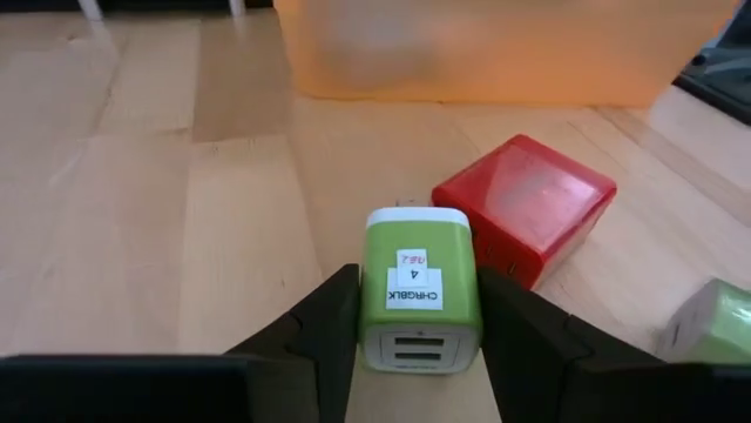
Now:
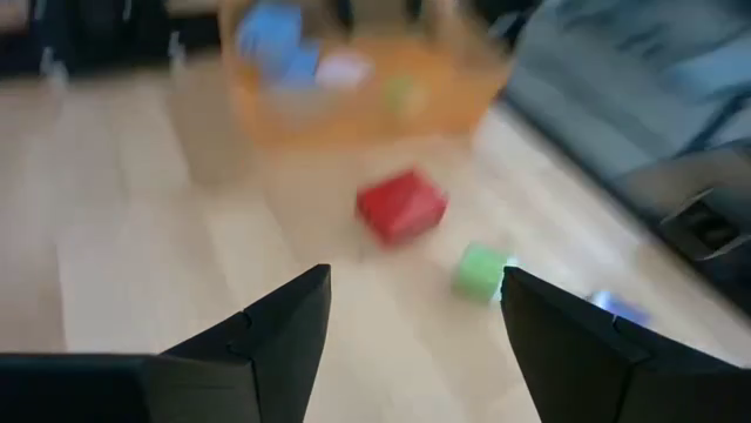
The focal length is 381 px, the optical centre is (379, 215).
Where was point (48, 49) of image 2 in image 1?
out of view
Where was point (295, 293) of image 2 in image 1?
on the gripper
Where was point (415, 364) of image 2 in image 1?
out of view
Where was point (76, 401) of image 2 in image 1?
on the gripper
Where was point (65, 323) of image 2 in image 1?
out of view
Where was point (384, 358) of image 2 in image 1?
out of view
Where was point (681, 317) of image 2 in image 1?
out of view
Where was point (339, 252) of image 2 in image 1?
hidden
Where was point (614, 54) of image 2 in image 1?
out of view
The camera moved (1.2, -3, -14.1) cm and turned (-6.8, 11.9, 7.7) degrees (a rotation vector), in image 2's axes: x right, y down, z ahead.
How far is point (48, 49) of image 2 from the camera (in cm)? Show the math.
Same point in image 1: out of view, so can't triangulate
Estimated depth: about 35.8 cm
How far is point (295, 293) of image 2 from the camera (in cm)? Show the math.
Same point in image 1: it moves with the camera, so can't triangulate
Estimated depth: about 8.4 cm
